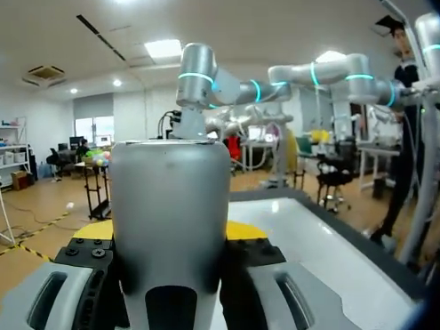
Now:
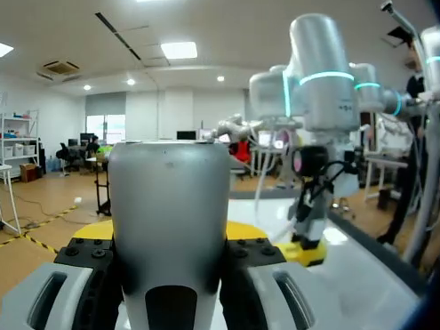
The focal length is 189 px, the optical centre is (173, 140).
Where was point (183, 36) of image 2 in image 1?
[167, 34]
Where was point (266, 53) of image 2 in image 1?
[252, 47]
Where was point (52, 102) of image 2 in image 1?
[40, 108]
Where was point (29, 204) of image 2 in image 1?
[23, 212]
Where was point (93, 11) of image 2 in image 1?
[74, 13]
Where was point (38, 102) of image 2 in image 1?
[26, 109]
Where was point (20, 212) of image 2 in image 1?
[13, 221]
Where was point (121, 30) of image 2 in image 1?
[103, 32]
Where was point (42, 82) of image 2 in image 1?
[28, 88]
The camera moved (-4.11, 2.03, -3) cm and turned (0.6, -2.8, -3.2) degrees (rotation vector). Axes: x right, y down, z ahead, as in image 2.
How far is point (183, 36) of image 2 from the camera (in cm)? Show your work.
Match in image 1: (167, 34)
Lens distortion: too large to triangulate
Depth ≈ 270.2 cm
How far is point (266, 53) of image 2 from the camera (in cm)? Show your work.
Match in image 1: (252, 47)
Lens distortion: too large to triangulate
Depth ≈ 300.9 cm
